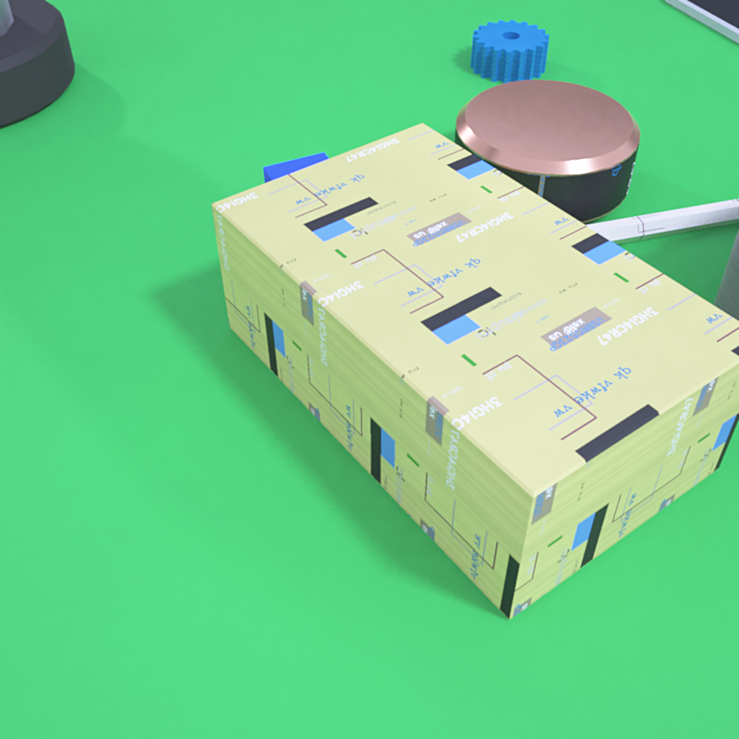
Out of the can at 555,142 and the gear at 509,51, the one further from the camera is the gear.
Out of the spot at pixel 720,301 and the box at 480,353, the one further from the camera is the spot at pixel 720,301.
Out of the spot at pixel 348,386 and the spot at pixel 320,4, the one further from the camera is the spot at pixel 320,4.
In camera coordinates, the spot at pixel 621,496 has a depth of 263 millimeters.
